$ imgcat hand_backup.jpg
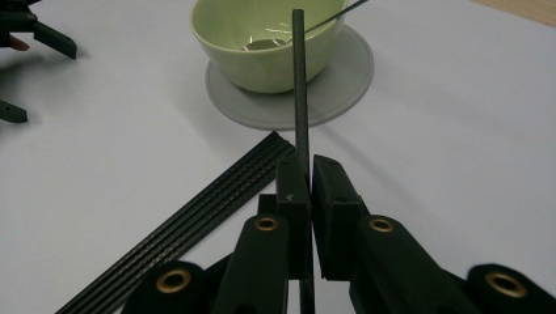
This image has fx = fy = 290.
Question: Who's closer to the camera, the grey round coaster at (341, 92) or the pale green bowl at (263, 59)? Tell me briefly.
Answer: The pale green bowl, by the look of it.

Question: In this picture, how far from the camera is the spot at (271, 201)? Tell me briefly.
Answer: Approximately 88 mm.

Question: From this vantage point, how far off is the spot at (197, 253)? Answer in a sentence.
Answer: That's 191 mm.

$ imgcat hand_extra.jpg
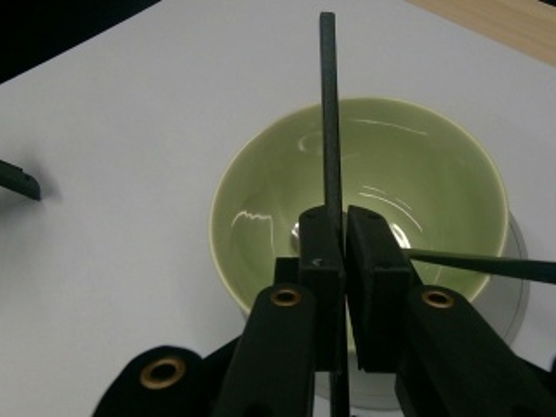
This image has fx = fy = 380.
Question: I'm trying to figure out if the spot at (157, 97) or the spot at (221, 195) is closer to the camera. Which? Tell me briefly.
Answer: Looks like the spot at (221, 195).

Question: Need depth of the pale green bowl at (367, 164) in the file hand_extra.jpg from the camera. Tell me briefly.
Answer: 206 mm, roughly.

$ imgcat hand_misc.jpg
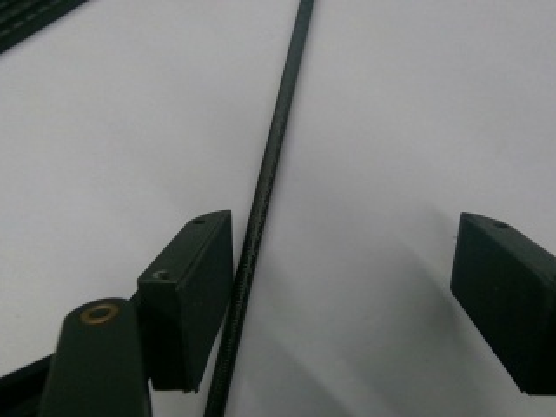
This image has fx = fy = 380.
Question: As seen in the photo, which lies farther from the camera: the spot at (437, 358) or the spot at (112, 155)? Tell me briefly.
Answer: the spot at (112, 155)

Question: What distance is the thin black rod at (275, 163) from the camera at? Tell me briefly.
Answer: About 124 mm from the camera.

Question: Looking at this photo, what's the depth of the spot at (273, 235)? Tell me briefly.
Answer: Maybe 116 mm.

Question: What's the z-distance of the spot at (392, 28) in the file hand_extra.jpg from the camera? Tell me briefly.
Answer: Approximately 323 mm.

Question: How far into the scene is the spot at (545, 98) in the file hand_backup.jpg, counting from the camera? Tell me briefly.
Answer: About 223 mm.

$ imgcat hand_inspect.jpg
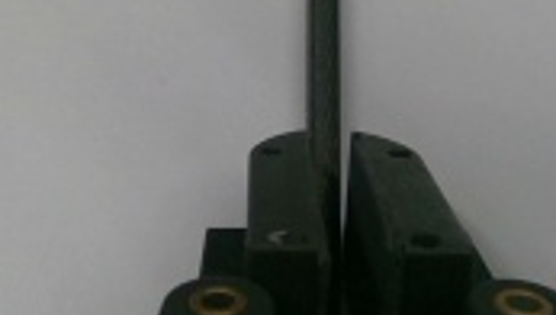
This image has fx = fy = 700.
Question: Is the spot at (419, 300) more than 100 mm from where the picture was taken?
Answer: no

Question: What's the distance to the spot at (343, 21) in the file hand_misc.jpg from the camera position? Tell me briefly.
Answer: Roughly 145 mm from the viewpoint.

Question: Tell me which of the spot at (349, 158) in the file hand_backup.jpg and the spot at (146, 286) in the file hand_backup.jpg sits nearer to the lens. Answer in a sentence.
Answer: Pretty sure it's the spot at (146, 286) in the file hand_backup.jpg.

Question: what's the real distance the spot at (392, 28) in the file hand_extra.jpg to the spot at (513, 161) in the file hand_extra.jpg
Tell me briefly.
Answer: About 165 mm.

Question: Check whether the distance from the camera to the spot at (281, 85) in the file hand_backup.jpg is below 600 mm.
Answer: yes

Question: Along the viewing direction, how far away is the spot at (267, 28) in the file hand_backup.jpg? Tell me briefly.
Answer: Estimated at 276 mm.

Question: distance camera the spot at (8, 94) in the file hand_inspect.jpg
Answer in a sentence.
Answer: It's 131 mm away.

